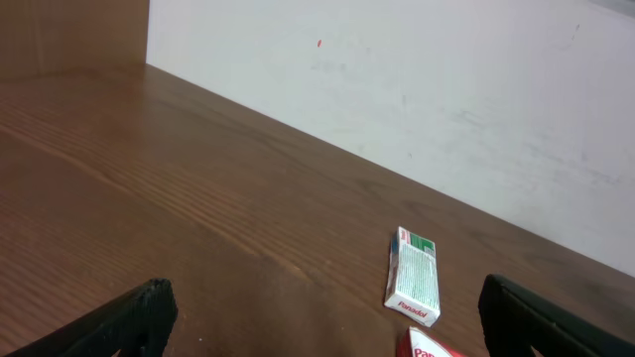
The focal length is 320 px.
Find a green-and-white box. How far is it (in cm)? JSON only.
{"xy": [413, 283], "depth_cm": 32.8}
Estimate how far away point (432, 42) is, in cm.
51.7
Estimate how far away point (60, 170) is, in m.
0.346
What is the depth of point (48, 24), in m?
0.482
